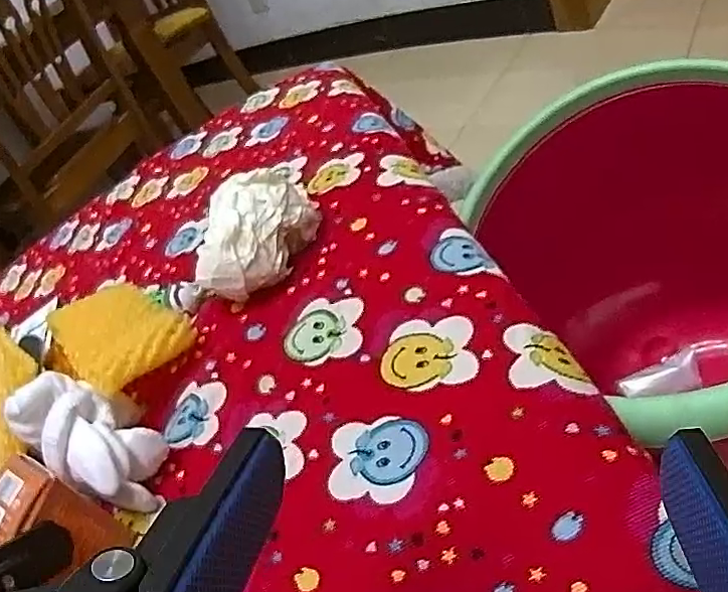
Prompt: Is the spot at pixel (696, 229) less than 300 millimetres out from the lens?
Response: Nope

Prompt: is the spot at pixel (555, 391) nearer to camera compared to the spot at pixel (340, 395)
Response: Yep

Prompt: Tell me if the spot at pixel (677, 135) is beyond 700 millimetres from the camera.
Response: Nope

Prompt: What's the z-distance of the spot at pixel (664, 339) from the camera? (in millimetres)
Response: Roughly 465 millimetres

